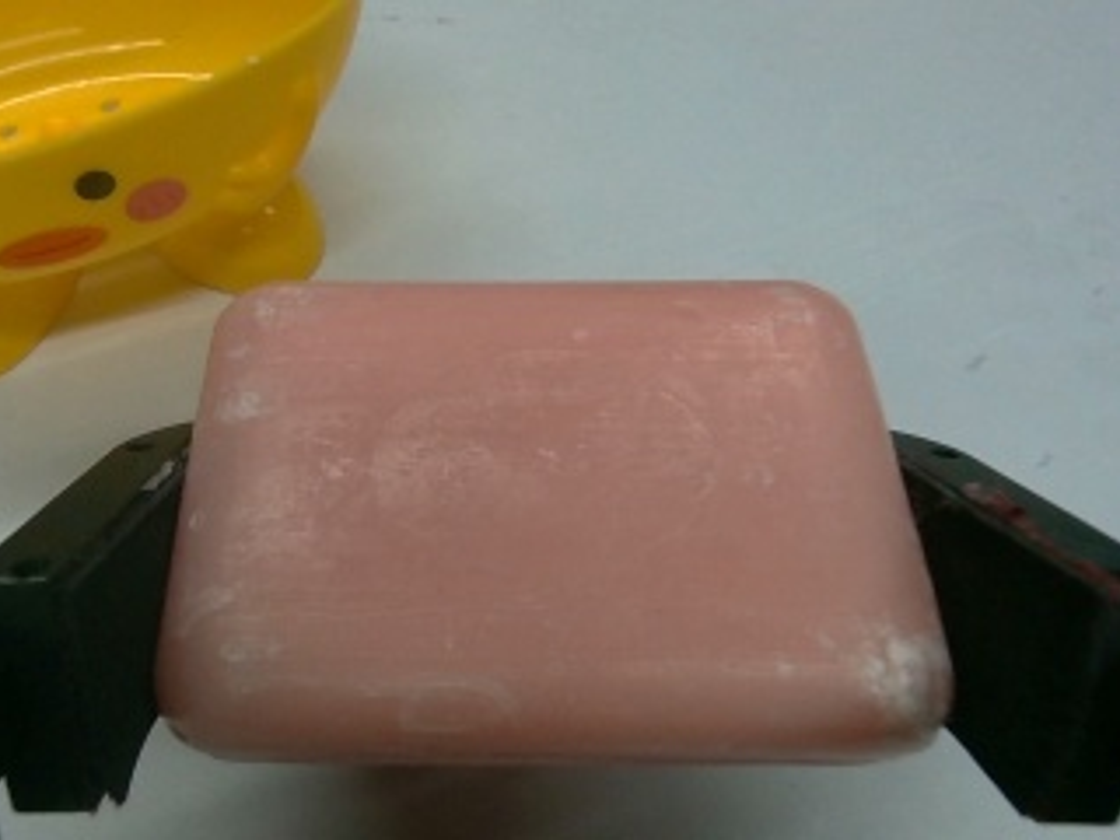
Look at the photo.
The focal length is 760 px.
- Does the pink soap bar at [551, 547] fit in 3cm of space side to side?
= no
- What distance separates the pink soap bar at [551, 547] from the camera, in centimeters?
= 7.0
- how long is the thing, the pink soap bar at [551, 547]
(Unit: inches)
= 2.8
